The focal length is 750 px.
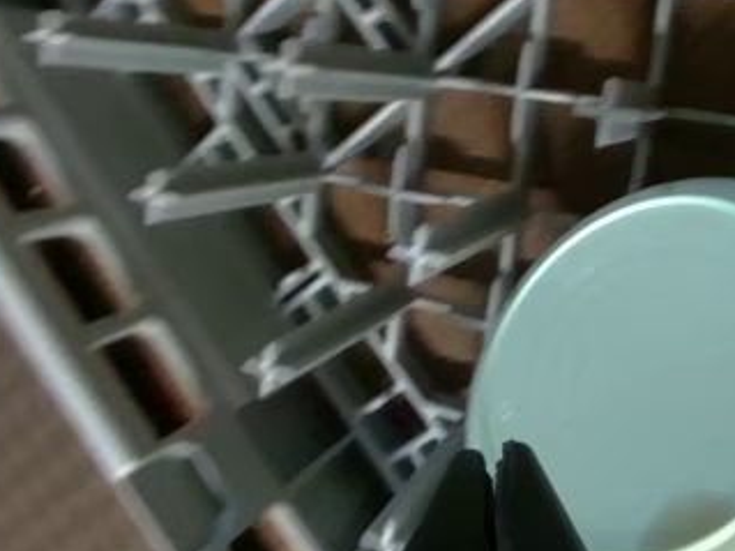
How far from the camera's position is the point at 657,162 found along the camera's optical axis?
8.75 inches

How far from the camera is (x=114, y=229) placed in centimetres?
26.0

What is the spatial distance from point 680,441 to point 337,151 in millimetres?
161

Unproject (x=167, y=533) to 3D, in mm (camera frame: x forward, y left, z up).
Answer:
(220, 54, -71)

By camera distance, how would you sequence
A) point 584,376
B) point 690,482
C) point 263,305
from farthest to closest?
point 263,305
point 584,376
point 690,482

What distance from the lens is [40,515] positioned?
0.395m

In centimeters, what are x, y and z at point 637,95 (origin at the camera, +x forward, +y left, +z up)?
(16.1, -6.1, 4.1)

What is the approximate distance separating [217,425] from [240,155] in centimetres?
10.0

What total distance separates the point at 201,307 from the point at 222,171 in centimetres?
6.2

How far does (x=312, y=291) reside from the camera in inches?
11.00

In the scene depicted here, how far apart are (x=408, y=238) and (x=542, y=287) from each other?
9.9 cm

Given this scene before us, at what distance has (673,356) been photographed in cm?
14.5

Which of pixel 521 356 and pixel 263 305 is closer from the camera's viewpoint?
pixel 521 356

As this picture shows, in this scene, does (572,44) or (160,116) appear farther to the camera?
(160,116)

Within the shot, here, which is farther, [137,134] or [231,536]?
[137,134]

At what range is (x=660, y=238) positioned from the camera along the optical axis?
0.155 metres

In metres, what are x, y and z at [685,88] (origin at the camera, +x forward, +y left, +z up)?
(0.215, -0.097, 0.057)

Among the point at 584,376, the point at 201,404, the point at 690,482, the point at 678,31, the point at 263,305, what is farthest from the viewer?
the point at 263,305

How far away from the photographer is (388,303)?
0.244 m

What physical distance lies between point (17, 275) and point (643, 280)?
0.175 meters

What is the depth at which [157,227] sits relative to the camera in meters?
0.273

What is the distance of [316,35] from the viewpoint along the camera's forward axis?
256mm

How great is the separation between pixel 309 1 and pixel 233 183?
80 millimetres
